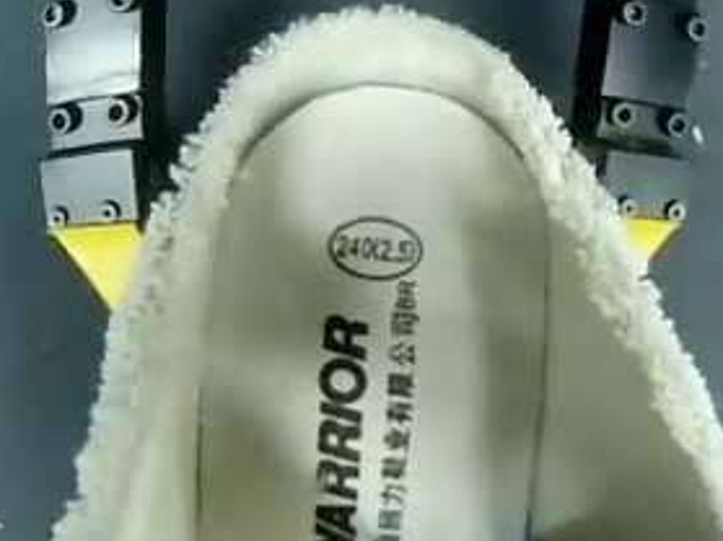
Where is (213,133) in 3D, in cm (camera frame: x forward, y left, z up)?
(8.5, 2.4, 2.3)

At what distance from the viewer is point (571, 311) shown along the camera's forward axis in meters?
0.089

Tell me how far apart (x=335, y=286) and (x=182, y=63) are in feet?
0.267

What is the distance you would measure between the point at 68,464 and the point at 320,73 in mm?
108

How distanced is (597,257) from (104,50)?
0.091 metres

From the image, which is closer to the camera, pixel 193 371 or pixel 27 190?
pixel 193 371

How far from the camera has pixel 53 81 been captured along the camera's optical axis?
8.4cm

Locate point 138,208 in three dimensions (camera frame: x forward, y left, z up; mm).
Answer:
(89, 38, 12)

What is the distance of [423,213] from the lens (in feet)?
0.321

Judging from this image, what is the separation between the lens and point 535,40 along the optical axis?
5.53 inches

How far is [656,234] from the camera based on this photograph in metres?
0.093

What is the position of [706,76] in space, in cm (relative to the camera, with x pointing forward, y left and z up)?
(14.3, -10.6, 6.8)

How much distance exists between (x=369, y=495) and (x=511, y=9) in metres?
0.133

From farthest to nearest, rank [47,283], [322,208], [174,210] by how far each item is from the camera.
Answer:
[47,283]
[322,208]
[174,210]

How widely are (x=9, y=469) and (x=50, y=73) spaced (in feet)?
0.325

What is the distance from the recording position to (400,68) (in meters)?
0.099

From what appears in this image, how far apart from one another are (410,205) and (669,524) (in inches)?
2.76

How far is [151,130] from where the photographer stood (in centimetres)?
9.1

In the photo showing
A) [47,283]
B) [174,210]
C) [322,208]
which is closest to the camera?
[174,210]

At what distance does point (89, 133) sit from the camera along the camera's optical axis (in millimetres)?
86

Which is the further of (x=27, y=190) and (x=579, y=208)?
(x=27, y=190)

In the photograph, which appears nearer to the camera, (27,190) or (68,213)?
(68,213)

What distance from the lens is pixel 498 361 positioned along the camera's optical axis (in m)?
0.099
